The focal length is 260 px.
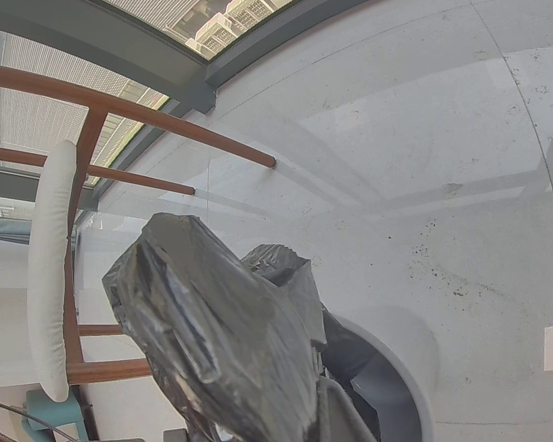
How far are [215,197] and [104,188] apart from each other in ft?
3.637

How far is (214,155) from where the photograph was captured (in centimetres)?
74.4

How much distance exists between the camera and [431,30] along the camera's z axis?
377 mm

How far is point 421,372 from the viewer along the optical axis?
1.087ft

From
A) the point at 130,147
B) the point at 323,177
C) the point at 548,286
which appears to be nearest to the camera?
the point at 548,286

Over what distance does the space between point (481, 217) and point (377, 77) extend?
0.325 m

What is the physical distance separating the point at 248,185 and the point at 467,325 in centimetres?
54.3

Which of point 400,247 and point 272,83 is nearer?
point 400,247

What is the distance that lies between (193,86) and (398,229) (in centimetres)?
65.5

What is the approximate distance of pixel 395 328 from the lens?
1.219 feet

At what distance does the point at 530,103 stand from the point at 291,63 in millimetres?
525

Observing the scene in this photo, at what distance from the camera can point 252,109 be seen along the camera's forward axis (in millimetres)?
666

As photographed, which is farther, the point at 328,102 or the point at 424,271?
the point at 328,102

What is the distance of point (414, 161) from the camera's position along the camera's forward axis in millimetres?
383

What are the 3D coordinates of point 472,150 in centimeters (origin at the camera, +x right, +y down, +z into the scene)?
(29.5, -11.7, 32.2)

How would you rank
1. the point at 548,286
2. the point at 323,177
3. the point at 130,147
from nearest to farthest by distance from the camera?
1. the point at 548,286
2. the point at 323,177
3. the point at 130,147

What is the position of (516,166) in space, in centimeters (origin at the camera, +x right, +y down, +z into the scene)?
(34.3, -9.0, 27.6)

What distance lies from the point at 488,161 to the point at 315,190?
1.026 ft

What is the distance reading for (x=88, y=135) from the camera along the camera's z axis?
0.324m

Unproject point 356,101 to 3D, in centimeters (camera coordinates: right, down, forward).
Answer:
(14.9, -23.7, 46.8)

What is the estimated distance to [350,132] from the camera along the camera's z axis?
1.537 ft

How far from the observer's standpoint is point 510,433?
20.9 centimetres

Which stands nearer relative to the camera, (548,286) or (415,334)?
(548,286)
